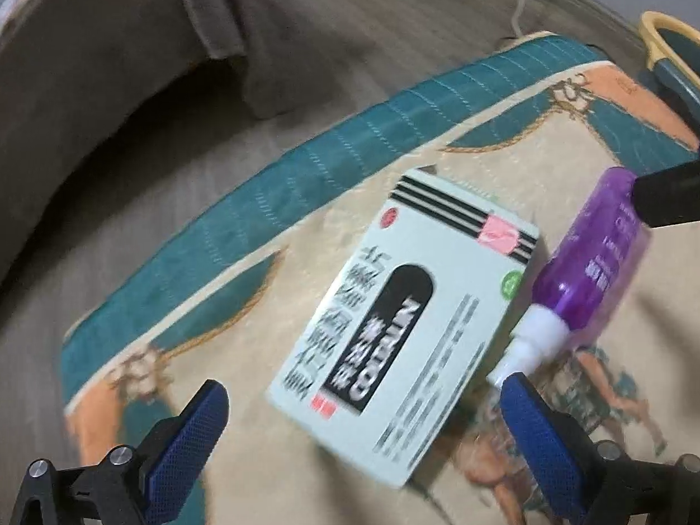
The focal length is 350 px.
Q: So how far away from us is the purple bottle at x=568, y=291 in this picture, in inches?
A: 4.9 inches.
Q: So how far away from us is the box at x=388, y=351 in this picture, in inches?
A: 5.3 inches.
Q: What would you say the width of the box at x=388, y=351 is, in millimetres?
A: 69 millimetres.
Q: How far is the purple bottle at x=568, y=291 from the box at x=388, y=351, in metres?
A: 0.078 metres.
